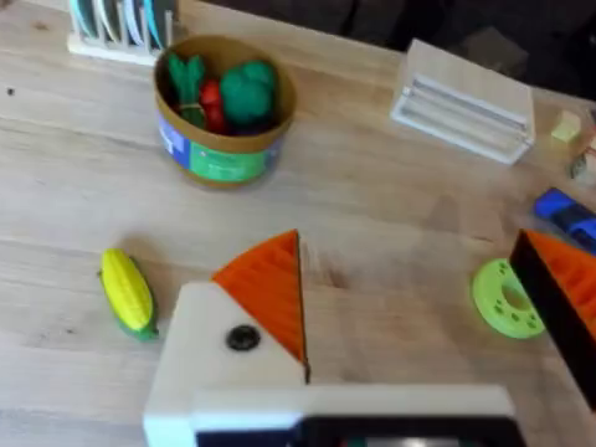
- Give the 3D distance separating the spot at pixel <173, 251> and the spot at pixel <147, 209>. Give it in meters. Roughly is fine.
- 0.05 meters
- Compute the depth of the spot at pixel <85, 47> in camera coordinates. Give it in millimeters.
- 539 millimeters
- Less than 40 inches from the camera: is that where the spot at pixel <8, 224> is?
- Yes
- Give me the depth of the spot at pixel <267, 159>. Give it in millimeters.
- 466 millimeters
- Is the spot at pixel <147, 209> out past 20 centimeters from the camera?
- Yes
